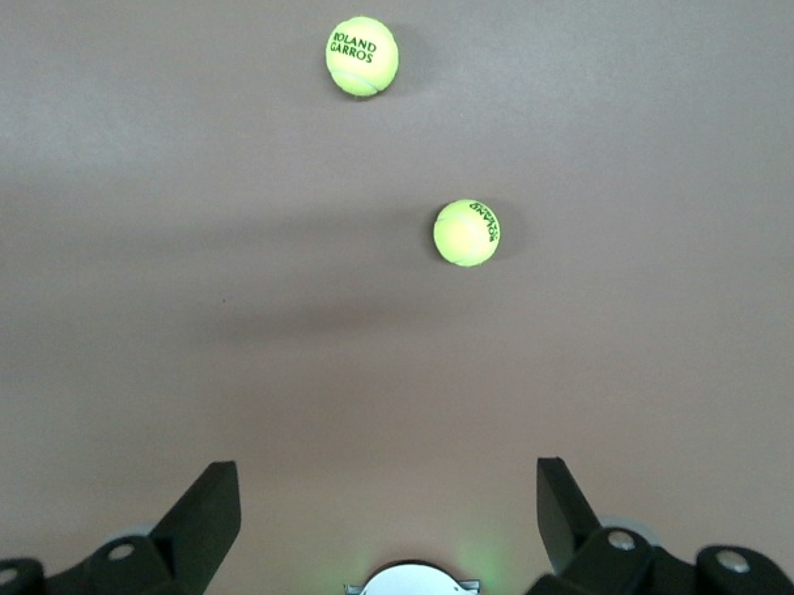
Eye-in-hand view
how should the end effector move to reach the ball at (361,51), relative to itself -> left: 3.9 cm / up: 23.1 cm / forward: 31.2 cm
